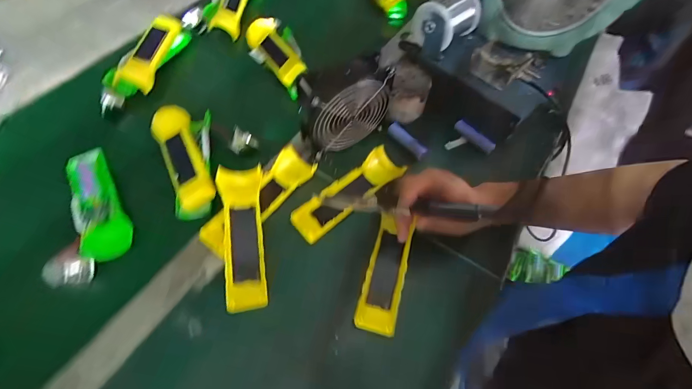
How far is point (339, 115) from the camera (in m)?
0.386
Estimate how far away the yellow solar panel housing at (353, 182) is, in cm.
40.2
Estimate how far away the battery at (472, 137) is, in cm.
46.7
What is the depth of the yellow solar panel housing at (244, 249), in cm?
36.5
